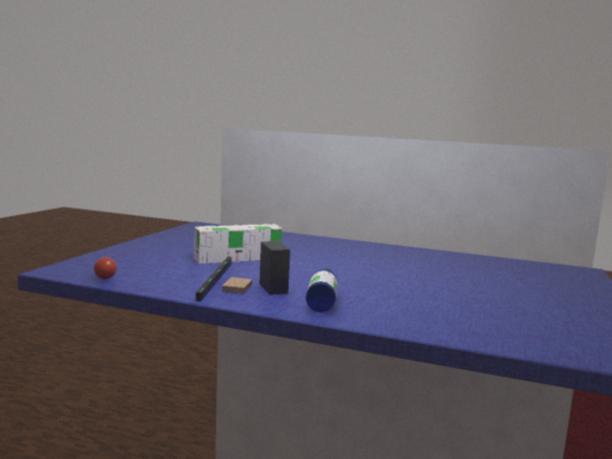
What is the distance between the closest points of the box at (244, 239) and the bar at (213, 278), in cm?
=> 1.0
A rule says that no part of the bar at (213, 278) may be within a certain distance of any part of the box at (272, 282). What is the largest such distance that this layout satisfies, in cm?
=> 7.6
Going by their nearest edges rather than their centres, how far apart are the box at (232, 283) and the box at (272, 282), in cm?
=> 1.6
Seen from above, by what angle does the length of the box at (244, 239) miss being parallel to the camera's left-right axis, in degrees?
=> 25
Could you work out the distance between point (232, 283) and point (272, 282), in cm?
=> 7.0
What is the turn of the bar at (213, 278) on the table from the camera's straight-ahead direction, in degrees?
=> 4
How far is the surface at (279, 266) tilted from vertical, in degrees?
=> 0
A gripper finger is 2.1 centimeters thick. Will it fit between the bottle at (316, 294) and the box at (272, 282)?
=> yes
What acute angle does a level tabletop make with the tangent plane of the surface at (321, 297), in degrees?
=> 90
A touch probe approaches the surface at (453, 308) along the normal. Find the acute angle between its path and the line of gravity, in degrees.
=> 0
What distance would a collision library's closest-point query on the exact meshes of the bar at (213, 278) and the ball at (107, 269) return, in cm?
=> 16.7
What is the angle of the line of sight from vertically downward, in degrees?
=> 79
